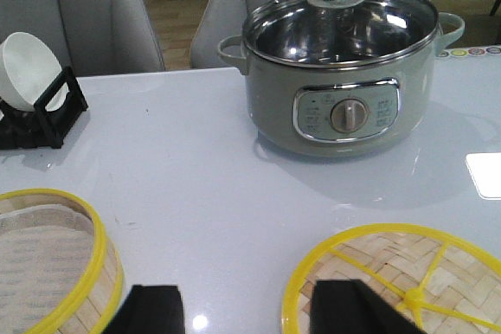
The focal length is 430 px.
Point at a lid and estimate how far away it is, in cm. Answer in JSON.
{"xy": [290, 32], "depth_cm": 59.6}
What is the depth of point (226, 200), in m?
0.540
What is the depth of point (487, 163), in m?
0.528
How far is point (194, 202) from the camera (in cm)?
54.3
